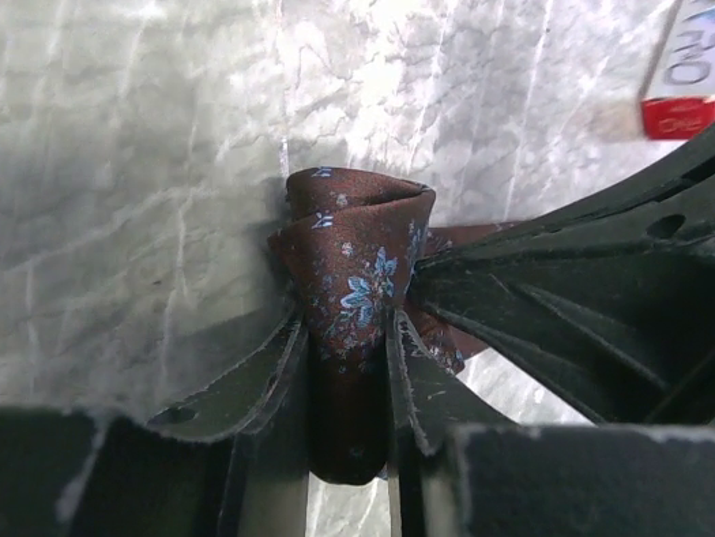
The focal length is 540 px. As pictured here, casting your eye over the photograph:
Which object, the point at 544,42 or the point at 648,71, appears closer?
the point at 544,42

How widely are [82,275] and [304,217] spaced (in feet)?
0.160

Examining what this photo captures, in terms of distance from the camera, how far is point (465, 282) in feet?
0.514

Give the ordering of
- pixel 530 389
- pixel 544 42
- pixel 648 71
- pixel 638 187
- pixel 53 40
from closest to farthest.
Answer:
pixel 53 40
pixel 638 187
pixel 544 42
pixel 530 389
pixel 648 71

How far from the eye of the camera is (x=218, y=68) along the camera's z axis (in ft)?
0.433

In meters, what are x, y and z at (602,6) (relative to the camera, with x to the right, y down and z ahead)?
(0.146, -0.156, 0.307)

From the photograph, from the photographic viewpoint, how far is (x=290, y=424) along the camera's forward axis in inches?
2.86

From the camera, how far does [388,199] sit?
14.0 cm

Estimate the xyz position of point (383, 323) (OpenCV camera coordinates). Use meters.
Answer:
(0.006, 0.013, 0.127)

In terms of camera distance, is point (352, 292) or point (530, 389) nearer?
point (352, 292)

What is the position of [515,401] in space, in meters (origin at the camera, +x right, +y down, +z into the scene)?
(0.083, 0.070, 0.278)

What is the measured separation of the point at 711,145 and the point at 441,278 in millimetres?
77

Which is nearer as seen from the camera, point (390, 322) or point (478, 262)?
point (390, 322)

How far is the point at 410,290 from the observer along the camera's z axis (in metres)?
0.167

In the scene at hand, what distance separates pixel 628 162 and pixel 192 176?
34.1cm

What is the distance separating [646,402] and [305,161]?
0.380ft

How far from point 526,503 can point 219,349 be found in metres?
0.121

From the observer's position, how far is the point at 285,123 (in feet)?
0.488

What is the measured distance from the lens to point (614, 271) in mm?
132

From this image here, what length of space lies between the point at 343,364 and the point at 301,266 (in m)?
0.024

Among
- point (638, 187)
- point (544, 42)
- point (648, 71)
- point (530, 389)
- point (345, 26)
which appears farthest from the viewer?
point (648, 71)

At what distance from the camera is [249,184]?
5.63 inches

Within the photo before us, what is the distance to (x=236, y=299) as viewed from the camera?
5.67 inches
